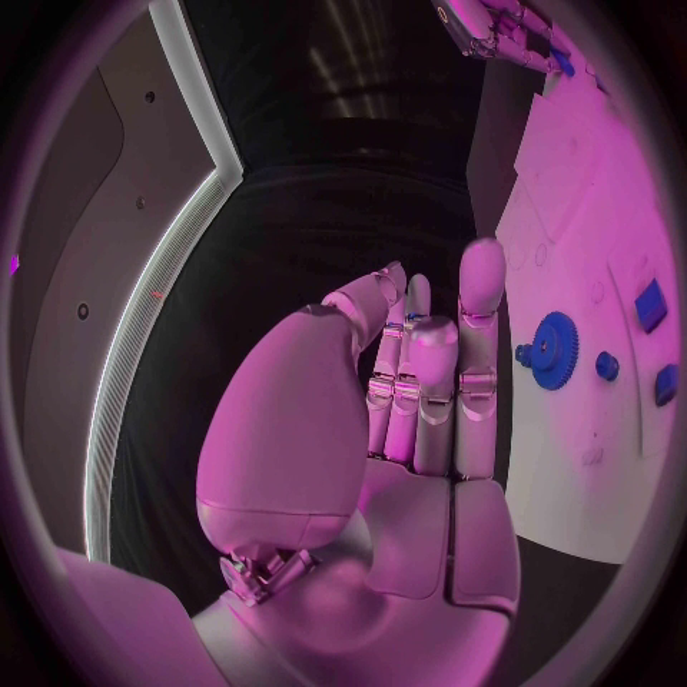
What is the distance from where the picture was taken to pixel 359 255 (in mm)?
724

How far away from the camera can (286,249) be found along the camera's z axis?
790 mm

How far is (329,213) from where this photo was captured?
32.73 inches

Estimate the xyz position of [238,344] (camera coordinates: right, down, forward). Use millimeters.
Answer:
(-410, -2, 675)

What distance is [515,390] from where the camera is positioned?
196mm

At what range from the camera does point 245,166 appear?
3.649 feet

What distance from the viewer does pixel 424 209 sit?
30.54 inches

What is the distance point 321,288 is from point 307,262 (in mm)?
131

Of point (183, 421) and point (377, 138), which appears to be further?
point (377, 138)

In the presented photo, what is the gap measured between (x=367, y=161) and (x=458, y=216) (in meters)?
0.605

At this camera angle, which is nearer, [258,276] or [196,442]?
[196,442]

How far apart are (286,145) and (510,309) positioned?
4.610 feet

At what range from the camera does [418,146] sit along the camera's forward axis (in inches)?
32.02

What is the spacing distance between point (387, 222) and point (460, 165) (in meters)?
0.598

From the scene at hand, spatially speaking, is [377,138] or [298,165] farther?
[298,165]

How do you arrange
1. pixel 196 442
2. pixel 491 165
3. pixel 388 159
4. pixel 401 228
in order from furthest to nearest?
1. pixel 388 159
2. pixel 401 228
3. pixel 196 442
4. pixel 491 165

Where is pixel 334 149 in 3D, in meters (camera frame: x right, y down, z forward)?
(-0.074, -0.955, 0.963)

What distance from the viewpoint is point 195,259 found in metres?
0.903

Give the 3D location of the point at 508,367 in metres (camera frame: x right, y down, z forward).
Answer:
(0.233, 0.026, 0.222)

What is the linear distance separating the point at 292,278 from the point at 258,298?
0.154m

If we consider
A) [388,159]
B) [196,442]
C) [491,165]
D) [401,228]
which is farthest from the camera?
[388,159]

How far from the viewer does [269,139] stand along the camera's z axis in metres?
0.958

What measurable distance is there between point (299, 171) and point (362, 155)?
397 millimetres
